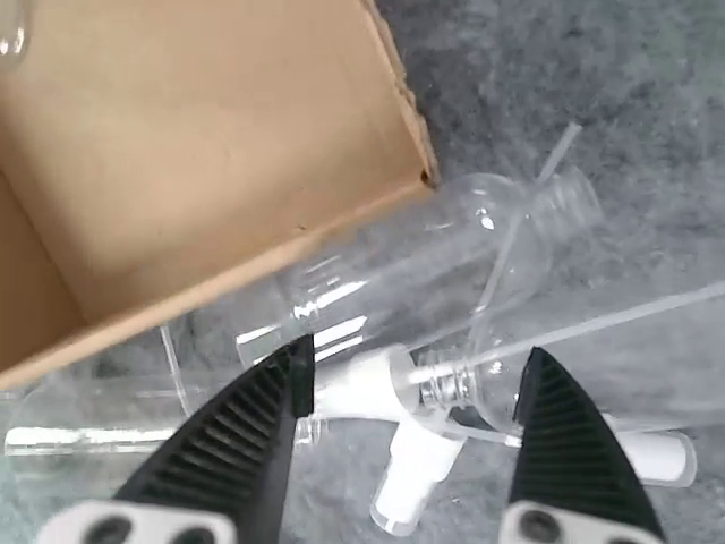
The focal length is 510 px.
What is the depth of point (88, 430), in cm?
22.9
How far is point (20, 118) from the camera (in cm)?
21.1
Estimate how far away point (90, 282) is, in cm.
22.2
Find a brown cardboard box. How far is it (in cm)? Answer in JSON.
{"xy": [189, 142], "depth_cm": 19.9}
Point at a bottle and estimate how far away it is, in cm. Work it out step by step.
Location: (406, 283)
Endpoints: (239, 355), (592, 192)
Size in pixels = √((592 - 239)² + (355 - 192)²) = 389 px
Physical size ≈ 14.2 cm
Depth = focal length · physical size / size in pixels = 510 · 14.2 / 389 = 18.6 cm
